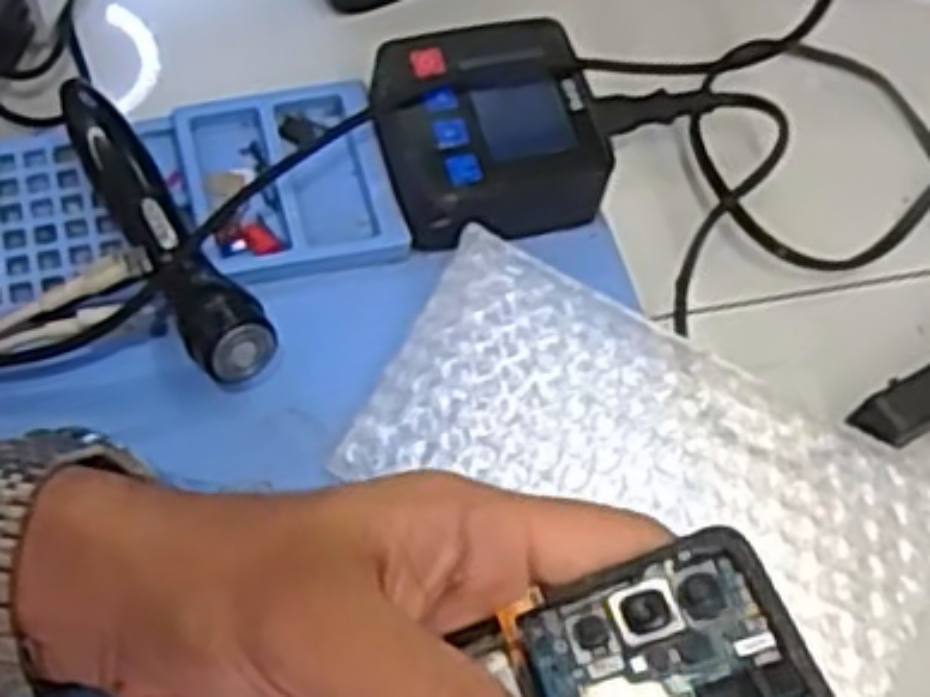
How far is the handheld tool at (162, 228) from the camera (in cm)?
43.7
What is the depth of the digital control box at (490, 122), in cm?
46.6
